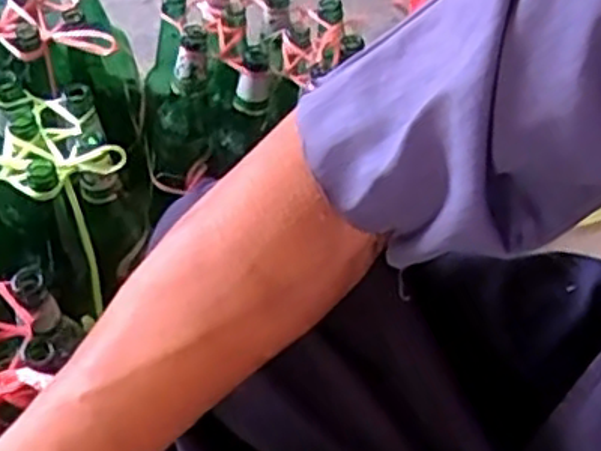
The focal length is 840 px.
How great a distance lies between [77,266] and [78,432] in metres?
0.434

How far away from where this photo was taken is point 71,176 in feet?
2.398

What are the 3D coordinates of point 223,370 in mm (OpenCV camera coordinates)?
(-33, 62, 362)

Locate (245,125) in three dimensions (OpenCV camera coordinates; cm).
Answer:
(-5.6, -10.1, 85.5)

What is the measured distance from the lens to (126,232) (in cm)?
81.5

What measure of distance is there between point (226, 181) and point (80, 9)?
56.2 centimetres

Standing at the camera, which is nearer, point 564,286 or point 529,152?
point 529,152

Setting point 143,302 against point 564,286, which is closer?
point 143,302

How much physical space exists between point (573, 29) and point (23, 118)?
1.980 ft

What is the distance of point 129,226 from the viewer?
0.816 meters

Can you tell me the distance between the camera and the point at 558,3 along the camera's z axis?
278 millimetres

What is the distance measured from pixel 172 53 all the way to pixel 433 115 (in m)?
0.664

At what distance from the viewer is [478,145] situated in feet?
1.000

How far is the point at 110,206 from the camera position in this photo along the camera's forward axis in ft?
2.558

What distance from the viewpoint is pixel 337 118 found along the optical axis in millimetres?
345

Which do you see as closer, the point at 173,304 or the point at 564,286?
the point at 173,304

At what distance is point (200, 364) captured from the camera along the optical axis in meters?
0.354

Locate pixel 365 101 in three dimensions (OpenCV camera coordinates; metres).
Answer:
(0.026, -0.050, 0.340)

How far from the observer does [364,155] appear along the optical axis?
34.1 cm

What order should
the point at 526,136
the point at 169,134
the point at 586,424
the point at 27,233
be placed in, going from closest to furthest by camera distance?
the point at 526,136
the point at 586,424
the point at 27,233
the point at 169,134

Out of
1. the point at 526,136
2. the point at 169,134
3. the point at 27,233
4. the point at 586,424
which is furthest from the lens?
the point at 169,134

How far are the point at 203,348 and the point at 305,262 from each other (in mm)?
56

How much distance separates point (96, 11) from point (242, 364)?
621mm
